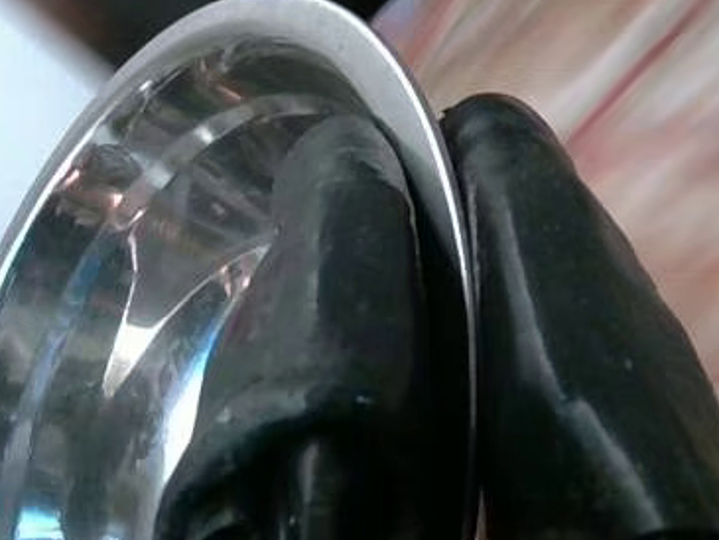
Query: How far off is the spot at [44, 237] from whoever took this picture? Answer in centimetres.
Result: 17.3 centimetres
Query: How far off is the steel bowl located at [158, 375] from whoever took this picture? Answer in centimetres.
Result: 17.4 centimetres
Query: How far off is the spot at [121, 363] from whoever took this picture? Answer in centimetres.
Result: 17.7 centimetres
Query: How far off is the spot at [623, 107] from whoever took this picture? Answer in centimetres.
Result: 29.1 centimetres
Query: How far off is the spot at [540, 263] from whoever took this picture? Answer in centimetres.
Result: 6.3 centimetres
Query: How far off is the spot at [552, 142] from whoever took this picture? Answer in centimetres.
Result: 8.2 centimetres
